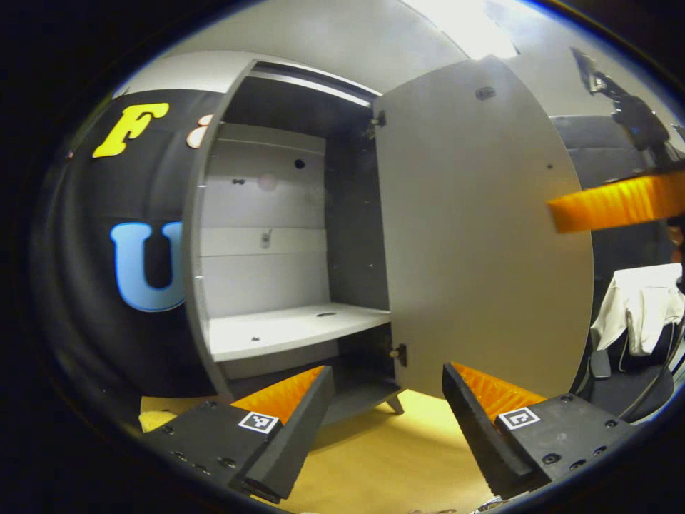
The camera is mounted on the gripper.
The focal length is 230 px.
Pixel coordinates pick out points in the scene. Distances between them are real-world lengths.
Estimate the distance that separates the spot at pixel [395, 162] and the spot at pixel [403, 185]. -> The direct distance between the spot at pixel [395, 162] and the spot at pixel [403, 185] works out to 6.7 cm.
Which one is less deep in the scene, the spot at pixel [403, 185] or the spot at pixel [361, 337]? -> Looking at the spot at pixel [403, 185] and the spot at pixel [361, 337], what sits nearer the lens is the spot at pixel [403, 185].
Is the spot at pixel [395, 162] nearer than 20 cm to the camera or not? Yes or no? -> no
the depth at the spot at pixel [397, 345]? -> The depth of the spot at pixel [397, 345] is 44.2 cm.
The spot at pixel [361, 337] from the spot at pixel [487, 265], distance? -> The direct distance between the spot at pixel [361, 337] and the spot at pixel [487, 265] works out to 38.5 cm.
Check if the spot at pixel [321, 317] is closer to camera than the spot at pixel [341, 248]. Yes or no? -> yes
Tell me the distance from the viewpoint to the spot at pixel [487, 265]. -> The estimated depth of the spot at pixel [487, 265] from the camera is 28.4 cm.
